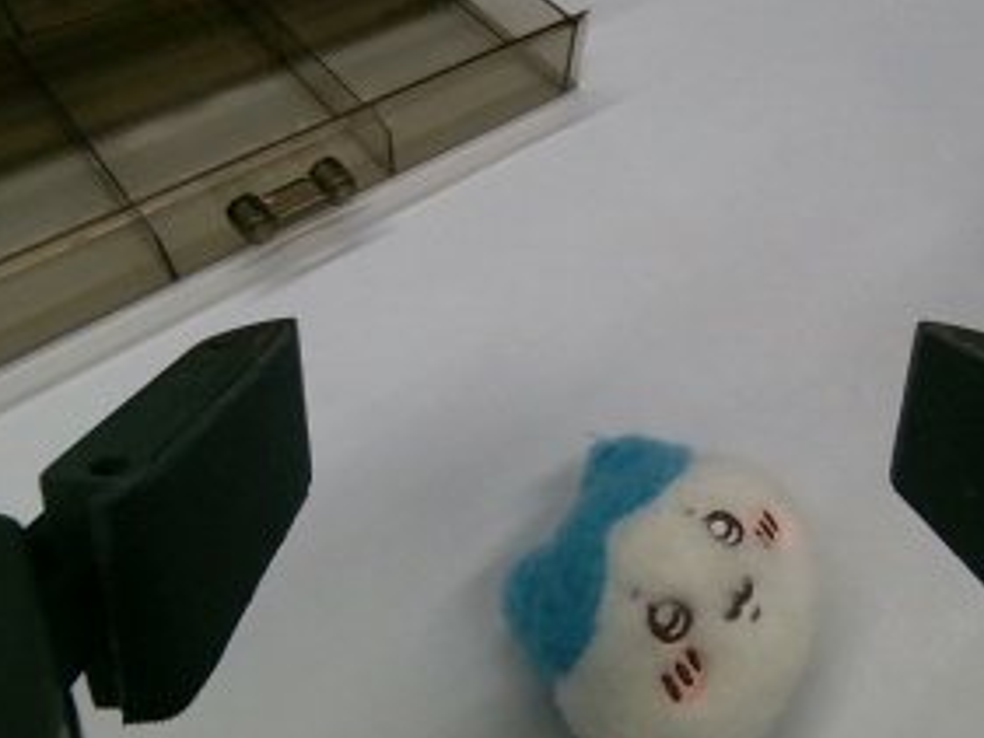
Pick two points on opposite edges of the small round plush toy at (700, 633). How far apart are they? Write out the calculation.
Actual size: about 5.0 cm
Endpoints: (554, 538), (789, 691)
Size in pixels = sqrt((789 - 554)^2 + (691 - 538)^2) = 280 px
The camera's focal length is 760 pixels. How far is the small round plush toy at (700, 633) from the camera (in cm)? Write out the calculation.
Depth = focal length * actual size / size in pixels = 760 * 5.0 / 280 = 13.6 cm
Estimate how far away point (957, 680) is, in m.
0.166
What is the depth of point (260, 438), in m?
0.083
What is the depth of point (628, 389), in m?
0.202
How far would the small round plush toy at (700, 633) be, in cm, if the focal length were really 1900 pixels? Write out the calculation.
Depth = focal length * actual size / size in pixels = 1900 * 5.0 / 280 = 33.9 cm
